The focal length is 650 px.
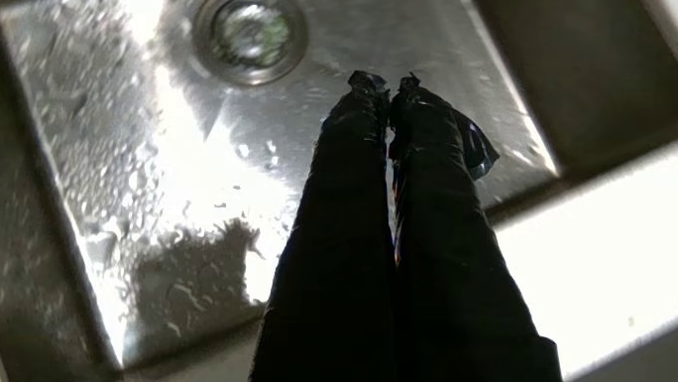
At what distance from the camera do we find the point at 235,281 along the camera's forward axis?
621mm

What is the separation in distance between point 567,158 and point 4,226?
0.508 meters

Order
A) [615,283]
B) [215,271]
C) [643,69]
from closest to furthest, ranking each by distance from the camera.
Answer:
[615,283], [643,69], [215,271]

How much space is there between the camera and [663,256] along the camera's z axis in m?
0.426

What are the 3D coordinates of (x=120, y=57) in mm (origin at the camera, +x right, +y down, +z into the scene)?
(-221, -136, 641)

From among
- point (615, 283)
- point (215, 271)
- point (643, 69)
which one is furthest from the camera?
point (215, 271)

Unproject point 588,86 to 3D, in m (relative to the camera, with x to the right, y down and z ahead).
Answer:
(0.222, -0.093, 0.578)

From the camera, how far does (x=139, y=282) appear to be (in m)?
0.612

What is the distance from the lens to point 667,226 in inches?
16.97

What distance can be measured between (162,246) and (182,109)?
0.136 meters

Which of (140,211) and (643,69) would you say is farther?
(140,211)

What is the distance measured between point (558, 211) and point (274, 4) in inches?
14.94

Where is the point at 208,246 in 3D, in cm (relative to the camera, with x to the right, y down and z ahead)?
(-12.5, 5.3, 62.3)

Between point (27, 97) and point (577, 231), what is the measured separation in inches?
20.39

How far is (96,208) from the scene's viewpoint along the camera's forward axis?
2.028ft

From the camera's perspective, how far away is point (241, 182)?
2.082 feet

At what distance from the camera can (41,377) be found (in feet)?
1.392

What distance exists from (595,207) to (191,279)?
0.368 m

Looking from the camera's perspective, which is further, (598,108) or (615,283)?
(598,108)

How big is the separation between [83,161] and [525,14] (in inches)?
17.76

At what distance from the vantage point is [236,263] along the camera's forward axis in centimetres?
62.3

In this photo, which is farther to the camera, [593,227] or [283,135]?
[283,135]

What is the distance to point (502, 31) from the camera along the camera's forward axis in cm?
66.4
